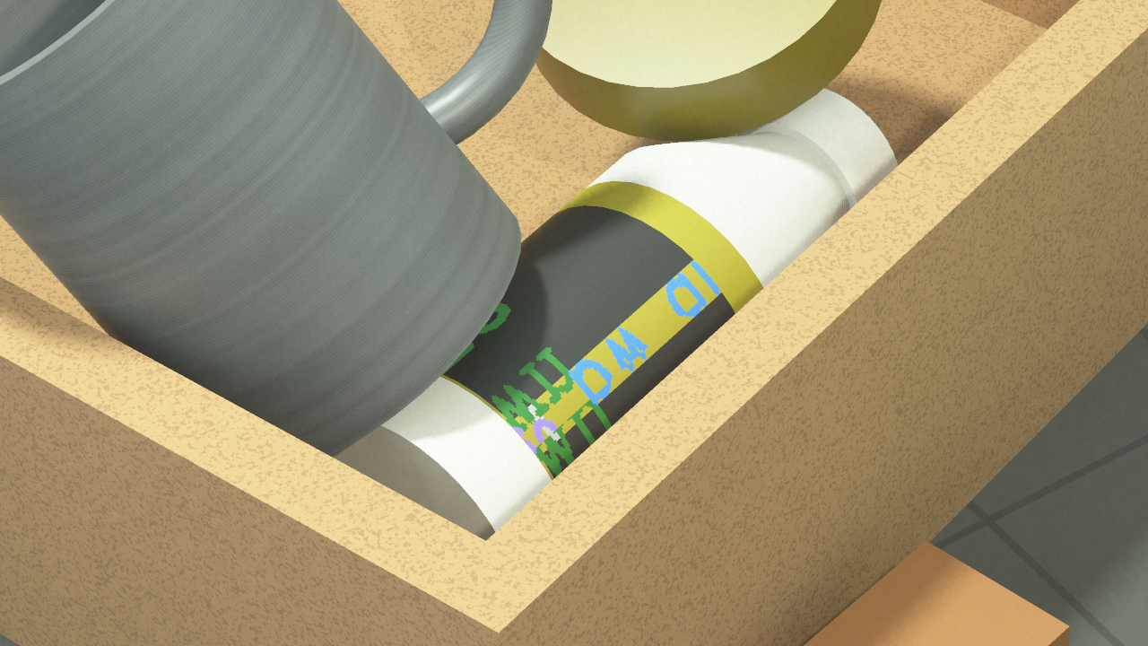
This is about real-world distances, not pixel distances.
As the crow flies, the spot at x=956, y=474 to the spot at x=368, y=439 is 11.1 centimetres.
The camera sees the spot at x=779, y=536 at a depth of 70.0 centimetres.
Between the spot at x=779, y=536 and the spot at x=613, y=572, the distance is 5.1 centimetres.
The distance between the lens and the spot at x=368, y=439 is 70.5 centimetres.
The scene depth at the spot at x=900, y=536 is 73.9 centimetres.
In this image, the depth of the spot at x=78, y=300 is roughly 70.0 centimetres.
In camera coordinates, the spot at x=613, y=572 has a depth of 65.7 centimetres.
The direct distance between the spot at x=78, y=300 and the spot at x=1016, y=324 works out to 16.6 centimetres.
